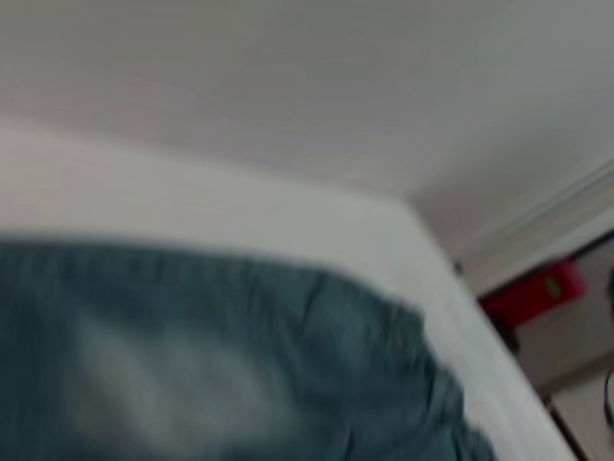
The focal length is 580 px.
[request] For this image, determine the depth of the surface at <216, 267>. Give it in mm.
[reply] About 406 mm.
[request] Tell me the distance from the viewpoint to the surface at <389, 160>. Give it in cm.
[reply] About 67.8 cm.
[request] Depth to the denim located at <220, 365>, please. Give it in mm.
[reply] About 362 mm.
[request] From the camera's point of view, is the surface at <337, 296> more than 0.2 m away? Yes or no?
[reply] Yes.
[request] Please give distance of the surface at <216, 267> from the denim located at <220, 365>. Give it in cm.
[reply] About 7.3 cm.
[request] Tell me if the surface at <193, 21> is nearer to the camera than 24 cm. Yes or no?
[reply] No.
